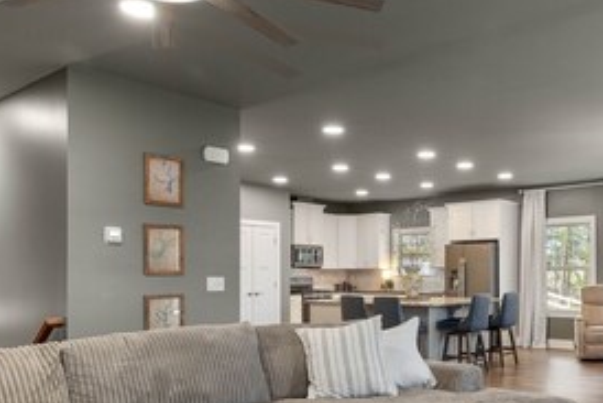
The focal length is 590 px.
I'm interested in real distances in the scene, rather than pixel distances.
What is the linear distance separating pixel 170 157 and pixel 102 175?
594mm

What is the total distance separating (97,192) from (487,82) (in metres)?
2.99

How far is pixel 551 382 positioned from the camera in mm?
5864

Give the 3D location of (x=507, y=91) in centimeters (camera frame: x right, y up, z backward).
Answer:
(165, 87, -465)

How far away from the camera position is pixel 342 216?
1162cm

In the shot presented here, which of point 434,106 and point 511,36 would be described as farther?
point 434,106

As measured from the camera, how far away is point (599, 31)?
3435 millimetres

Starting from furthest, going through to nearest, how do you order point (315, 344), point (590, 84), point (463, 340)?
point (463, 340) → point (590, 84) → point (315, 344)

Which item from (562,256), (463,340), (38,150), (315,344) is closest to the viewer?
(315,344)

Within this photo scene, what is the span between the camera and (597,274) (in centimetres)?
823

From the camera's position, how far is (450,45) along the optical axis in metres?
3.85

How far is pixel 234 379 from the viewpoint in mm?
3112

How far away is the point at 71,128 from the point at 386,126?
2.72 meters

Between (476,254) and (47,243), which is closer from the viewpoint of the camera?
(47,243)

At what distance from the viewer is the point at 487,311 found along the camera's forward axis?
6.79m

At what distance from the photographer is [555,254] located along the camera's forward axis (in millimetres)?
8883

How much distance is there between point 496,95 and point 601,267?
15.8 feet

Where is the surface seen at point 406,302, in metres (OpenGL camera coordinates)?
(1.26, -1.21, -6.88)

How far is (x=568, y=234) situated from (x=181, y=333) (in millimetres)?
7348

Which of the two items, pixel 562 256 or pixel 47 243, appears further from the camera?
pixel 562 256

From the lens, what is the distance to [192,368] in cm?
301

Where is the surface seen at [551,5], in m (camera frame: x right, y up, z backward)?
(1.37, 1.06, -3.19)

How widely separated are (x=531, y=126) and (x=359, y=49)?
2.43 m
